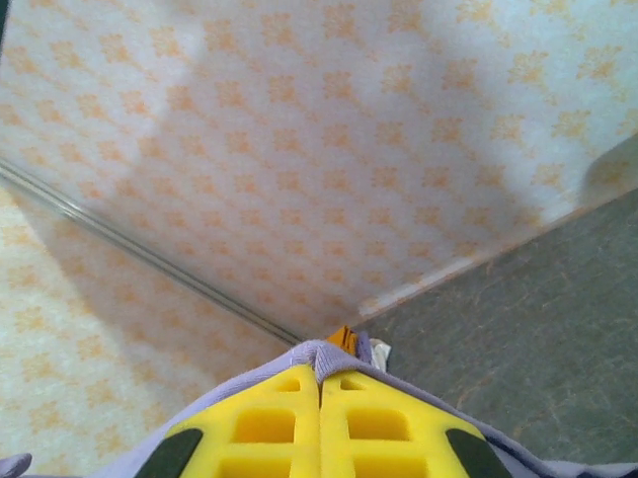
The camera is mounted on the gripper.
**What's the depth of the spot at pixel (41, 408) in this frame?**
28.4 inches

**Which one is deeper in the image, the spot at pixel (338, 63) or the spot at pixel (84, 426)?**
The spot at pixel (84, 426)

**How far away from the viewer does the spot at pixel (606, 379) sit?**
20.6 inches

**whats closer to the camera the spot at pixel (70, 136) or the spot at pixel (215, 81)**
The spot at pixel (215, 81)

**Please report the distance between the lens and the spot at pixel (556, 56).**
21.7 inches

